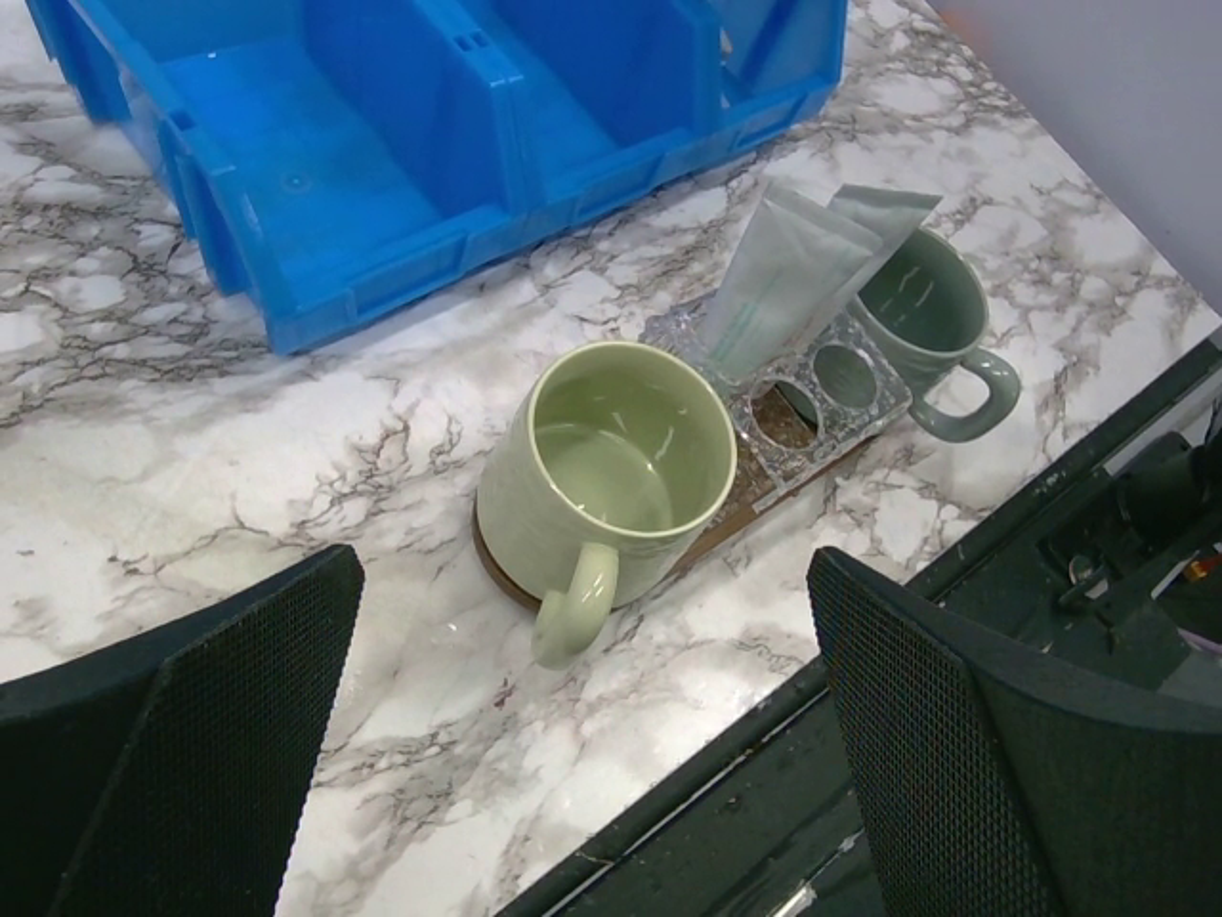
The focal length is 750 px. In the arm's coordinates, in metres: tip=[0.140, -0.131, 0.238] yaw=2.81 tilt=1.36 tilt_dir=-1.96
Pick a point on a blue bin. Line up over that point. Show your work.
Blue bin: at (350, 151)
Going straight down, the gripper lands at: (459, 728)
Error right in the image ≈ -0.101 m
Error up in the image ≈ 0.333 m
Image right, in the arm's axes = (cos(yaw), sin(yaw)) = (cos(2.81), sin(2.81)) = (-0.946, 0.326)
Image up, in the arm's axes = (-sin(yaw), cos(yaw)) = (-0.326, -0.946)
Move = error right * image right + error up * image up = -0.101 * (-0.946, 0.326) + 0.333 * (-0.326, -0.946) = (-0.013, -0.348) m
Target = tip + move = (0.140, -0.131) + (-0.013, -0.348) = (0.127, -0.479) m
Length of the move = sqrt((-0.013)^2 + (-0.348)^2) = 0.348 m
Lined up already (within 0.02 m)? 0.348 >= 0.02, so no
